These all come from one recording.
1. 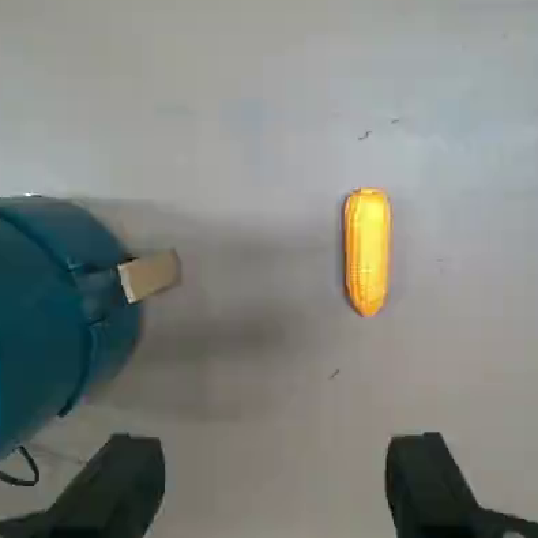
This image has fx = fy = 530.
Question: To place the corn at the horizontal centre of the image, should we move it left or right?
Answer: Left.

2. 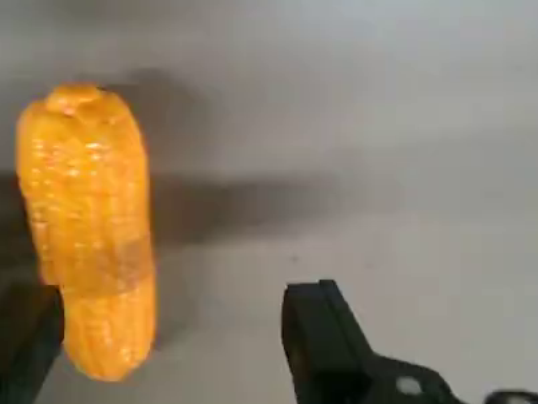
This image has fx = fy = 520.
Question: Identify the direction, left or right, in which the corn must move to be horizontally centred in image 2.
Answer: Right.

